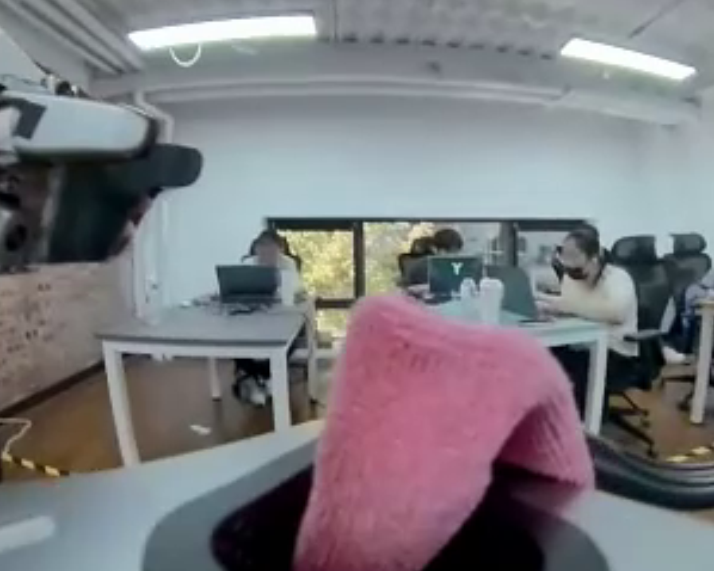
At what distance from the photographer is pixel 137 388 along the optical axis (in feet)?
8.634

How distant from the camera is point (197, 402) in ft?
8.173

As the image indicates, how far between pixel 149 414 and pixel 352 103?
3.098 meters

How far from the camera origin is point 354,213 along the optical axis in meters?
3.408

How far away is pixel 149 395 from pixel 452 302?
2.307 metres

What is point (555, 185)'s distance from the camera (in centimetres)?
336.1

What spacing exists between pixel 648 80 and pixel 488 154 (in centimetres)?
180.1

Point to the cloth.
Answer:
(428, 450)

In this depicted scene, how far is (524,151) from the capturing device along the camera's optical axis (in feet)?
10.845

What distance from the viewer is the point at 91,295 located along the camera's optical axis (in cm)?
280.4

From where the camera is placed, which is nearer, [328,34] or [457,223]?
[328,34]

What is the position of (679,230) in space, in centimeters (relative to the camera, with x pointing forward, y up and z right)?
(286.1, 49.3, 329.5)

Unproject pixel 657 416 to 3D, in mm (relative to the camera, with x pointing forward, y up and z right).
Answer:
(1759, -861, 1822)

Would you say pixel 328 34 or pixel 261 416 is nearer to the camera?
pixel 261 416

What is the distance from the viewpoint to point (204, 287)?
3.471 meters

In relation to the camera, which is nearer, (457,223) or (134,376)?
(134,376)

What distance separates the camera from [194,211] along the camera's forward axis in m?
3.346

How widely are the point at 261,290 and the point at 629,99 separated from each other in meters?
3.536
